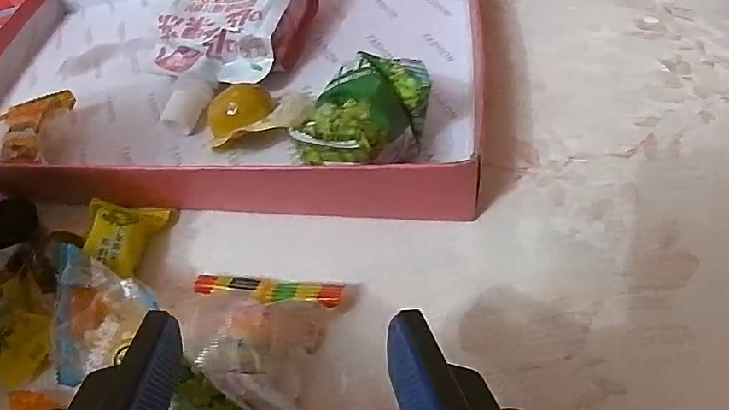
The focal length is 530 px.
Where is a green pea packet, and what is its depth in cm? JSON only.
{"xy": [369, 113], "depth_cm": 16.4}
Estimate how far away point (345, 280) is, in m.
0.17
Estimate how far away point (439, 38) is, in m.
0.23
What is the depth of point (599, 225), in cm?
15.7
